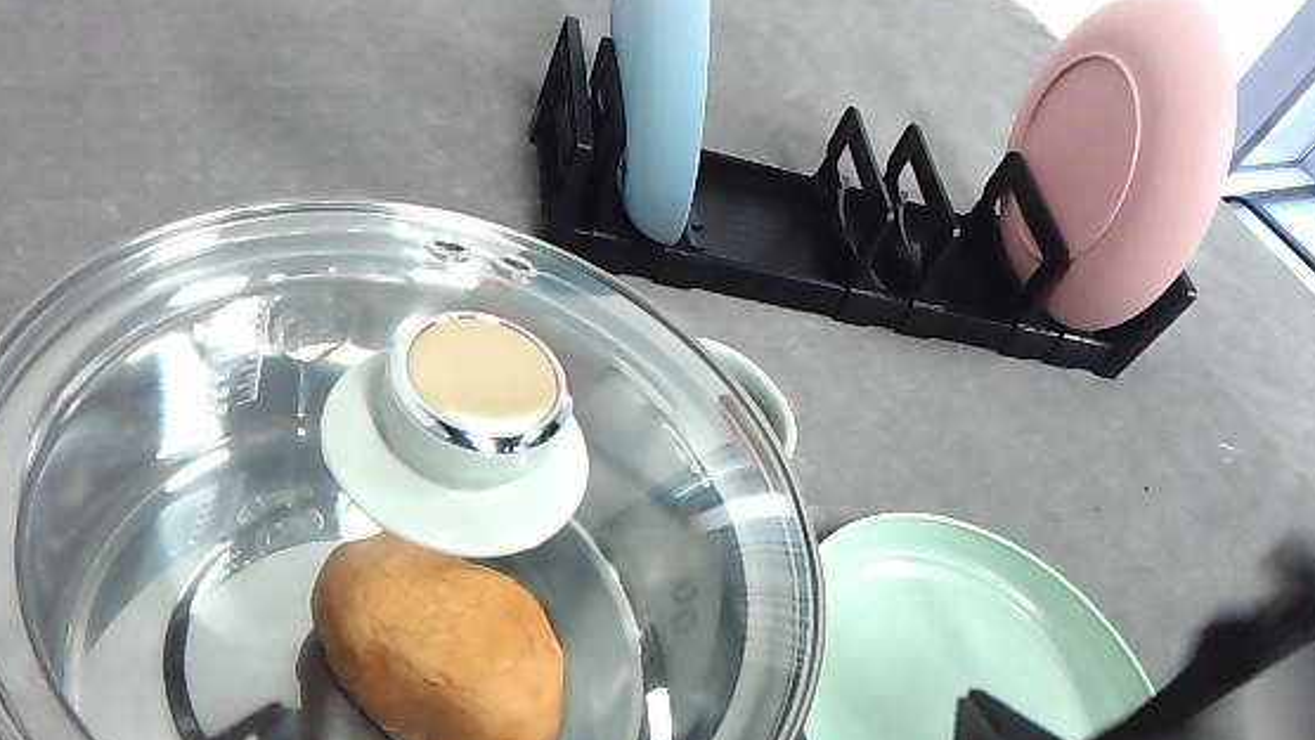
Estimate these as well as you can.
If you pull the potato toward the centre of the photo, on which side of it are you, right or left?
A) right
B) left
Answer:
A
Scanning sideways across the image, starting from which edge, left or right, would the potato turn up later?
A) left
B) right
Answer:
B
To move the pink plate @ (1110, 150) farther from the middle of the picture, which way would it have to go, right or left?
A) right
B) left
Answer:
A
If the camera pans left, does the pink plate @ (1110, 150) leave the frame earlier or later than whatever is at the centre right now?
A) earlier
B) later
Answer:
A
